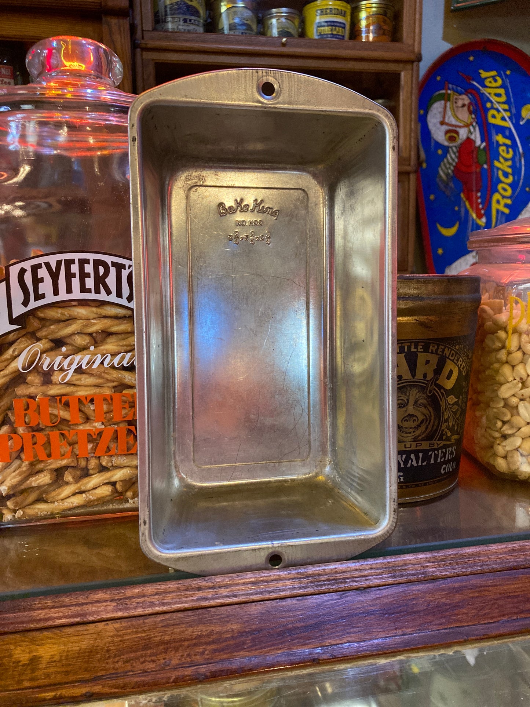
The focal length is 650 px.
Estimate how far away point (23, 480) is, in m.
0.349
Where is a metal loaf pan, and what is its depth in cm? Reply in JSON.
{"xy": [263, 319], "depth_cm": 40.1}
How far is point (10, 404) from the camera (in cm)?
34.8
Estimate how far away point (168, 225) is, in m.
0.386
